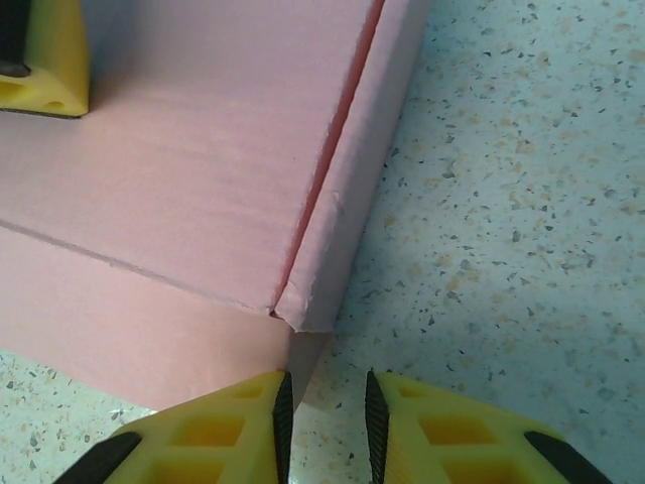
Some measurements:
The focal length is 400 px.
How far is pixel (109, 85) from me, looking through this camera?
10.7 cm
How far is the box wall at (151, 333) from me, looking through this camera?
9.8 cm
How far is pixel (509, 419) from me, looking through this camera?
6.6 cm
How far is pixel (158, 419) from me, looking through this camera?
6.6 cm
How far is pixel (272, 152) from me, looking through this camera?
9.2 cm
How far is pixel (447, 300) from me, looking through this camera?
11.1 cm
